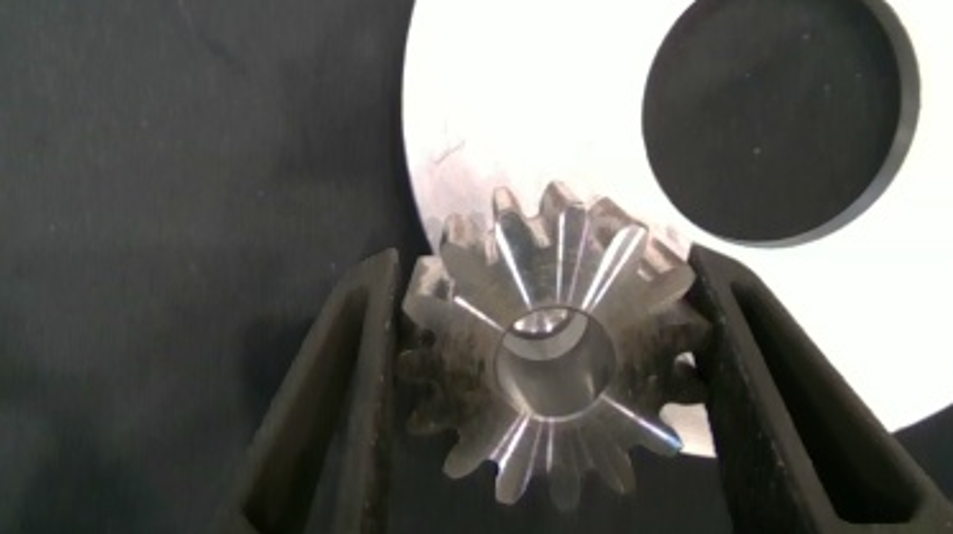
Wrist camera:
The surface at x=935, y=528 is 4 in above the table.
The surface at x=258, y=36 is 0 in above the table.
